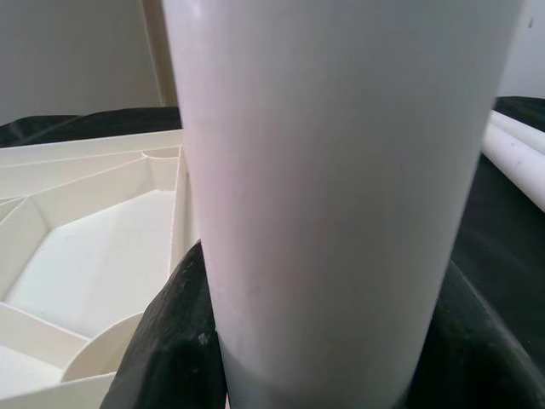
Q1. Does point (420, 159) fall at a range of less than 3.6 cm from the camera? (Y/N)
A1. N

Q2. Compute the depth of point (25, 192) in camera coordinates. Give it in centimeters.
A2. Approximately 26.7 cm

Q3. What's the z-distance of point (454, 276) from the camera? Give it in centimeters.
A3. Approximately 6.2 cm

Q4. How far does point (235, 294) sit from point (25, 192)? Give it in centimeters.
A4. Approximately 28.1 cm

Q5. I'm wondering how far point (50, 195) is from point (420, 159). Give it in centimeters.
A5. Approximately 28.6 cm

